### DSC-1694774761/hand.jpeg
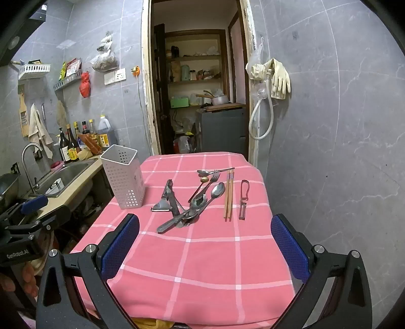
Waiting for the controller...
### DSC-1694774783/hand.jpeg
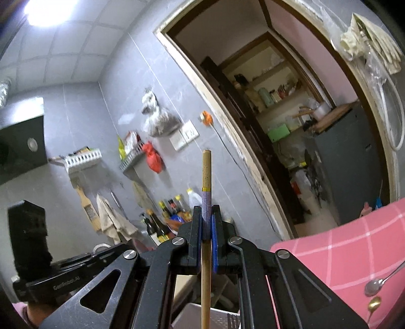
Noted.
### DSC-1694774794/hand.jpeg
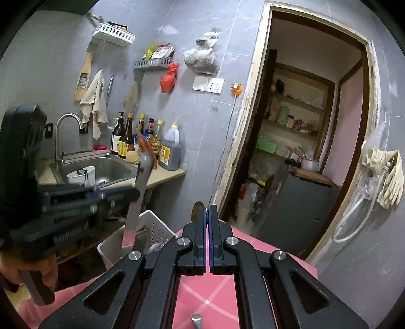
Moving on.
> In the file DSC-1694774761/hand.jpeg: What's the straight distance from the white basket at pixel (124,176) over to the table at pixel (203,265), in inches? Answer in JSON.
{"value_in": 11.0}
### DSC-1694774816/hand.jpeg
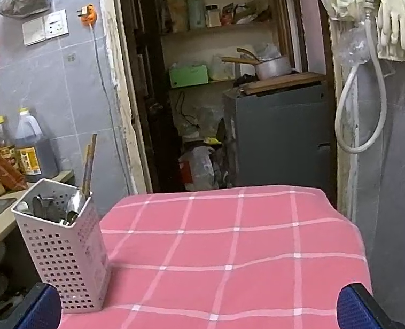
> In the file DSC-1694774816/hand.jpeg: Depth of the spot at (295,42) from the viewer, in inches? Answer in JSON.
{"value_in": 77.7}
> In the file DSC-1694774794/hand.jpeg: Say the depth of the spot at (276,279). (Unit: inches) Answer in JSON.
{"value_in": 2.0}
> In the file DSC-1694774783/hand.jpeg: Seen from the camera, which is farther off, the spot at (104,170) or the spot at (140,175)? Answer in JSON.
{"value": "spot at (140,175)"}
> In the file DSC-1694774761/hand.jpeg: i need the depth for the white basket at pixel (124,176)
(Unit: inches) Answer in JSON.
{"value_in": 14.3}
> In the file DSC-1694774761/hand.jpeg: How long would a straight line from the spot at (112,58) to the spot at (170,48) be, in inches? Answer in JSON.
{"value_in": 57.7}
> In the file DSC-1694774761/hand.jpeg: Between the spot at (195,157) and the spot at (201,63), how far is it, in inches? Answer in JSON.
{"value_in": 76.1}
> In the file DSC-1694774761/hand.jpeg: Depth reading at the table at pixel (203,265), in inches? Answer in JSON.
{"value_in": 9.6}
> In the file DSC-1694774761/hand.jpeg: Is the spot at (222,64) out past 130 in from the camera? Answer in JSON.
{"value": false}
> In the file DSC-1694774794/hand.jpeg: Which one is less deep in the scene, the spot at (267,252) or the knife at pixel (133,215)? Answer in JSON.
{"value": "knife at pixel (133,215)"}
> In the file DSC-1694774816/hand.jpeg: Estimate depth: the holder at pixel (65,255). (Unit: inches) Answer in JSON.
{"value_in": 14.6}
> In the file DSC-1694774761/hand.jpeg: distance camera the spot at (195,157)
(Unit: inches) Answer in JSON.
{"value_in": 26.4}
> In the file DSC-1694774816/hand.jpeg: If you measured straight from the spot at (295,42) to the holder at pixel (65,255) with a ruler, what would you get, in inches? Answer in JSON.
{"value_in": 78.5}
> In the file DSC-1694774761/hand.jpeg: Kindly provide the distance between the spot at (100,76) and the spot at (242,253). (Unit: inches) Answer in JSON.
{"value_in": 49.1}
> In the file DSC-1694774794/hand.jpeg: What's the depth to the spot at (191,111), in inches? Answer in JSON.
{"value_in": 32.0}
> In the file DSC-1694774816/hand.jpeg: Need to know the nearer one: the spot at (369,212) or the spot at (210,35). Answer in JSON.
{"value": "spot at (369,212)"}
